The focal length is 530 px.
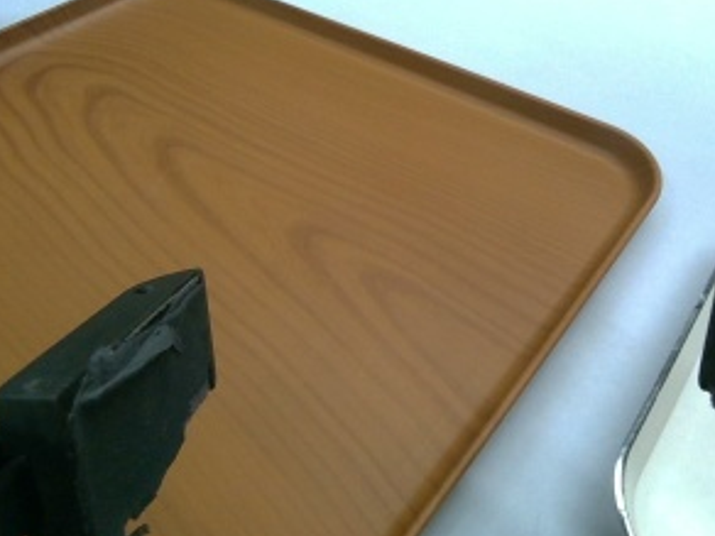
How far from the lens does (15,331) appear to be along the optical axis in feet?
0.700

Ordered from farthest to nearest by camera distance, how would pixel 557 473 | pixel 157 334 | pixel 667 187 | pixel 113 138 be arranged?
1. pixel 113 138
2. pixel 667 187
3. pixel 557 473
4. pixel 157 334

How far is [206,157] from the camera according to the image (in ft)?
0.865

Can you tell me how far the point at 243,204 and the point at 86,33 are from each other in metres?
0.214

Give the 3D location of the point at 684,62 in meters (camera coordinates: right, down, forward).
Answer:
(0.180, -0.113, 0.273)

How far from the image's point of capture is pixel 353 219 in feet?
0.741

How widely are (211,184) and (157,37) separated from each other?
6.10 inches

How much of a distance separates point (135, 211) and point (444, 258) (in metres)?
0.139

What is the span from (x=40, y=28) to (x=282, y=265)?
0.892ft

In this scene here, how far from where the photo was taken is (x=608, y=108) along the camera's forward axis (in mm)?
256

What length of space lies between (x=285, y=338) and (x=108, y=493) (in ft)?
0.416

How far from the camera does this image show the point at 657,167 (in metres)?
0.209

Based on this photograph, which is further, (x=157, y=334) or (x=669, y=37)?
(x=669, y=37)

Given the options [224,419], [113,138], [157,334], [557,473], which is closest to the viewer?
[157,334]

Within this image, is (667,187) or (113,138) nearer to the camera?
(667,187)

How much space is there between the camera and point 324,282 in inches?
8.16

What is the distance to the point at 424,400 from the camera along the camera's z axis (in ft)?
0.565

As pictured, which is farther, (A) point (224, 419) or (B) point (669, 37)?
(B) point (669, 37)

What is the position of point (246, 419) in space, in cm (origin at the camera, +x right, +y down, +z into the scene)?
(-3.5, 4.9, 17.7)

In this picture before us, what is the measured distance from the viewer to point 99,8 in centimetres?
37.5

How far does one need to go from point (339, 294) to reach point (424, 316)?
3.4 cm

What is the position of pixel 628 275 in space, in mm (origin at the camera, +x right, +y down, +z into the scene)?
(103, 3, 194)

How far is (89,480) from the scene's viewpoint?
6.4cm
